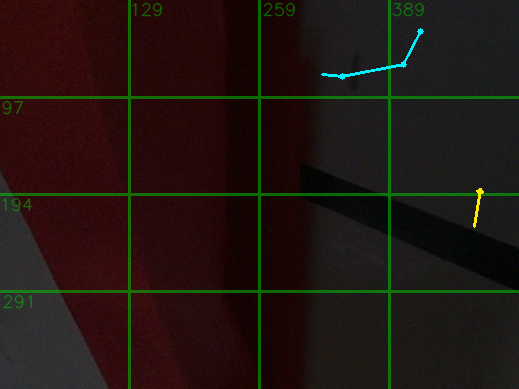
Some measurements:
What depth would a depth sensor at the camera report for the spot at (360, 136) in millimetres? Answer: 67 mm
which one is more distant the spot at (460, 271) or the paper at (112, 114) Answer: The paper at (112, 114)
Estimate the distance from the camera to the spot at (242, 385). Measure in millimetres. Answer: 84 mm
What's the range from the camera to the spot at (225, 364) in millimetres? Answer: 85 mm
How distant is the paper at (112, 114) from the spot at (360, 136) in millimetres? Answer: 38 mm
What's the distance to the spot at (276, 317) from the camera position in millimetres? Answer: 79 mm
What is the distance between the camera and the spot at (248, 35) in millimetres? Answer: 72 mm
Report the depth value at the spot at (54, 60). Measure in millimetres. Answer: 98 mm
